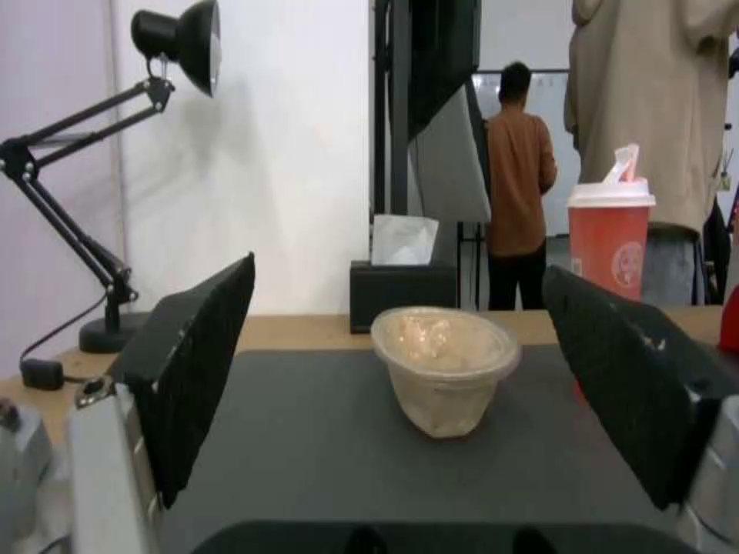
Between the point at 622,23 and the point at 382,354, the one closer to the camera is the point at 382,354.
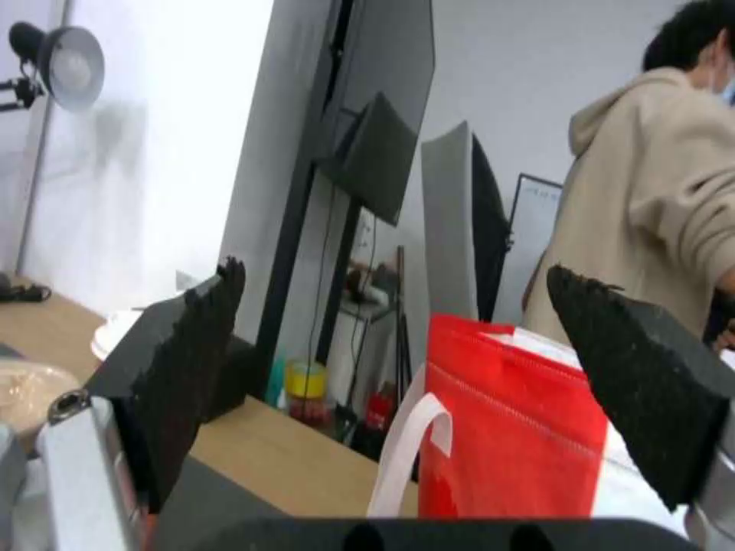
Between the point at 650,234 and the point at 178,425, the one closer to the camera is the point at 178,425.
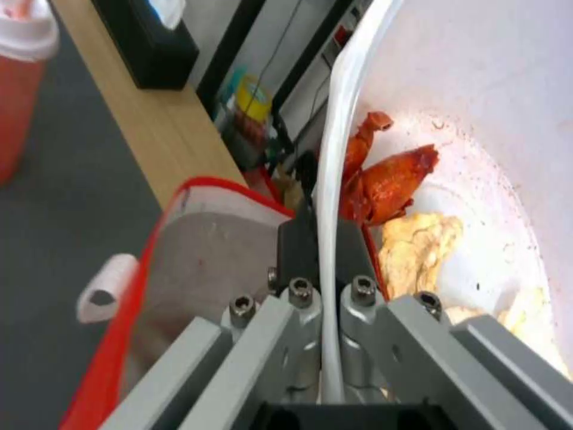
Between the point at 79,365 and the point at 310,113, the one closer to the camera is the point at 79,365.
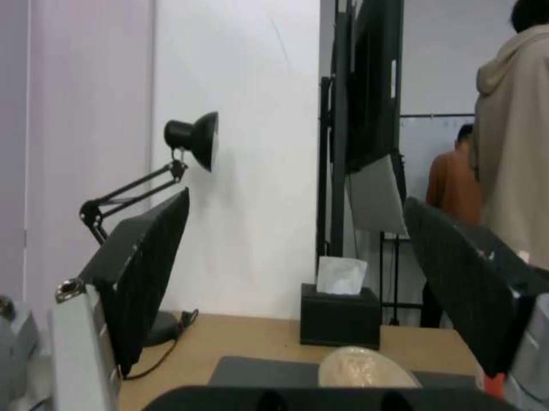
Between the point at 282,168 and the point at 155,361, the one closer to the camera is the point at 155,361.
